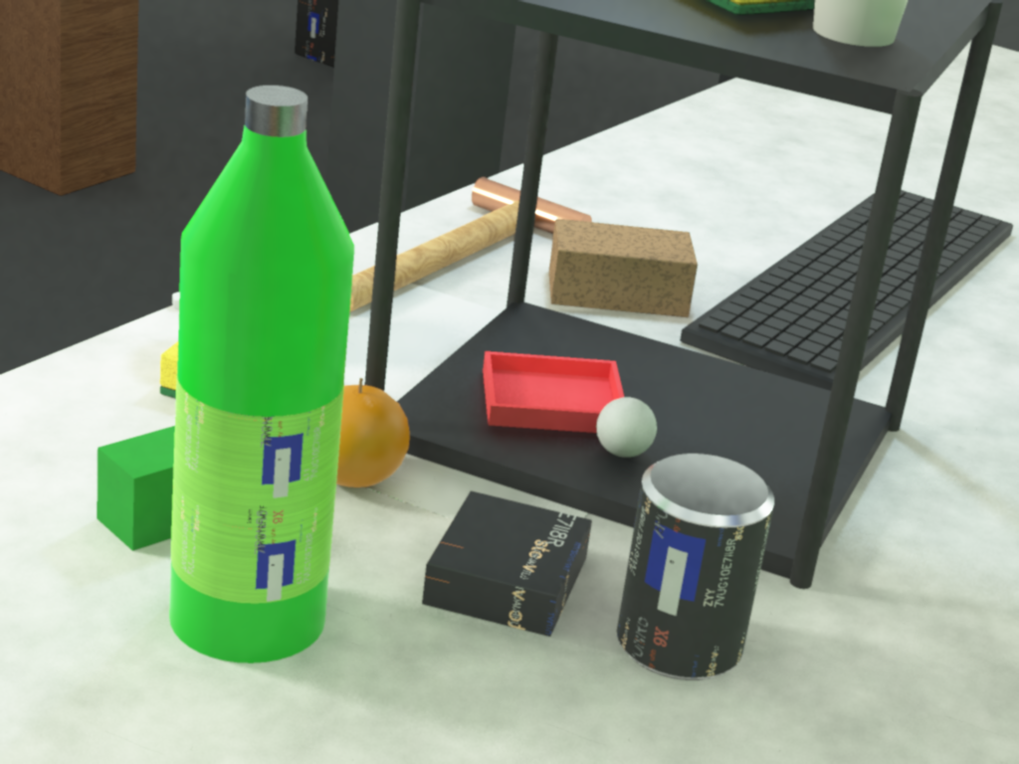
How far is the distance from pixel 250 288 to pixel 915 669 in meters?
0.455

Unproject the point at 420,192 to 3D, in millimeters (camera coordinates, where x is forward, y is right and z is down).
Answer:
(2910, -142, -303)

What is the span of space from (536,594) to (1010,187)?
3.204 ft

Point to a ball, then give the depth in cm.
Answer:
(626,427), 119.5 cm

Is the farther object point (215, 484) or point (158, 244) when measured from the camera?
point (158, 244)

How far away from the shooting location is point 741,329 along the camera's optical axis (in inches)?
55.73

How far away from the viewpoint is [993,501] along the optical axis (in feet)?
4.113

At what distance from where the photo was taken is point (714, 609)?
1005 millimetres

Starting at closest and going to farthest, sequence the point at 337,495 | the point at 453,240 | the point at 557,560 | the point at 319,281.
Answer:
the point at 319,281
the point at 557,560
the point at 337,495
the point at 453,240

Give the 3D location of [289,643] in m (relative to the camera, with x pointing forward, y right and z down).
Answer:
(1.004, -0.121, 0.144)

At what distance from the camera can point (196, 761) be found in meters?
0.923

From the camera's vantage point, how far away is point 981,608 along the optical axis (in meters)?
1.132

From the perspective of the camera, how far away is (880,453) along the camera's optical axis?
1.298 meters

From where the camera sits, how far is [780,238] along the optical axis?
5.375 feet

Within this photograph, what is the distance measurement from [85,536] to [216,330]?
24.1 centimetres

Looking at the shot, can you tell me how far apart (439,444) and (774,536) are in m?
0.228

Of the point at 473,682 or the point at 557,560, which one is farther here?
the point at 557,560

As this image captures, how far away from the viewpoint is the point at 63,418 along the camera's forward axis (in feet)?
3.976

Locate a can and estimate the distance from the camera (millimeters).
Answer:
(694, 566), 991 millimeters
